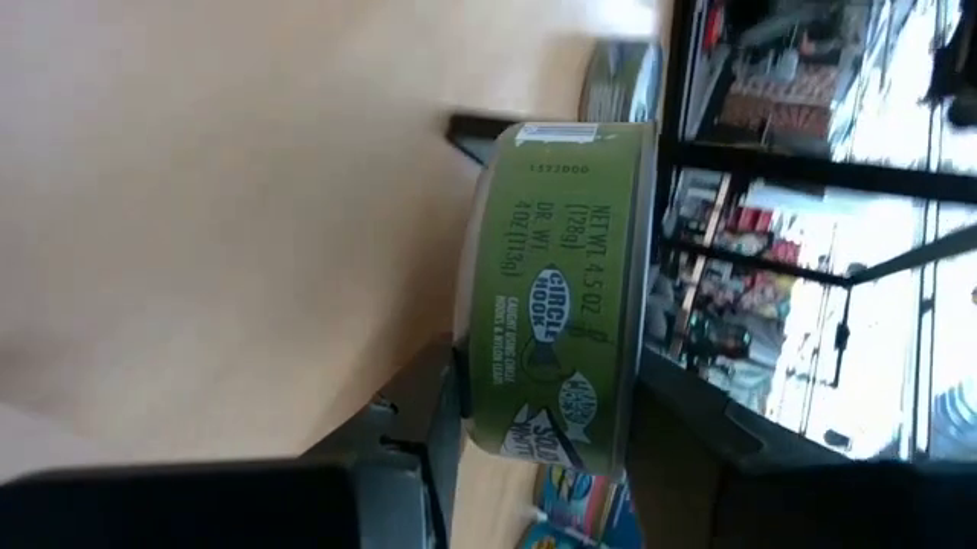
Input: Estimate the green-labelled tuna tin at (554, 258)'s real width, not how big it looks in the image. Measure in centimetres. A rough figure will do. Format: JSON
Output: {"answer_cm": 3}
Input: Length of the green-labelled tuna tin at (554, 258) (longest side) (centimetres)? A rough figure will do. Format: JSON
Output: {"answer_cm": 7}
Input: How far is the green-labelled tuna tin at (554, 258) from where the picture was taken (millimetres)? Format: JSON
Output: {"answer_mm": 86}
